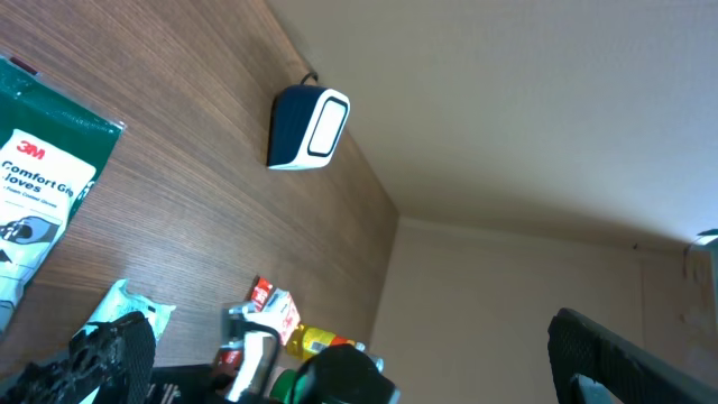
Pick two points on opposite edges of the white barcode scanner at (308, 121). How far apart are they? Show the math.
Real size ≈ 10.1 cm
Edge pixels: (272, 118), (344, 125)
Apparent size = √((344 − 272)² + (125 − 118)²) = 72 px
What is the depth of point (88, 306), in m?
0.310
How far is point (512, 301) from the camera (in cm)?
97.0
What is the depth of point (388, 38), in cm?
47.8
